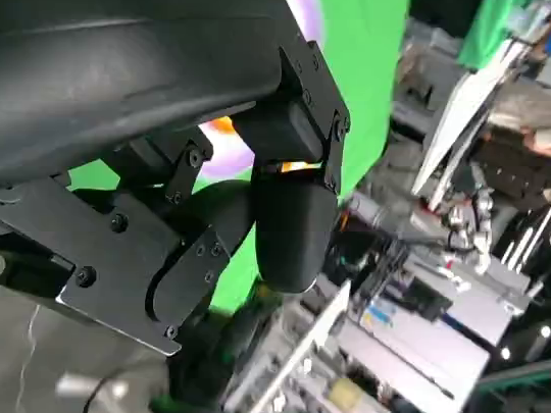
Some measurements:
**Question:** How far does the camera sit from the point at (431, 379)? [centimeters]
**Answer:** That's 288.2 cm.

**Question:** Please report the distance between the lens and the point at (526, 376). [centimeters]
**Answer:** Roughly 346.1 cm.

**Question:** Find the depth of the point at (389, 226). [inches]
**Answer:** Maybe 104.6 in.

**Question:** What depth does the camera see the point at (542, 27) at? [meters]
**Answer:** It's 0.930 m away.

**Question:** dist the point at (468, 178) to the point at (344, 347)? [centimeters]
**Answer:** I get 155.3 cm.

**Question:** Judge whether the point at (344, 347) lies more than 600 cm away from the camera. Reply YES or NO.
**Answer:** NO

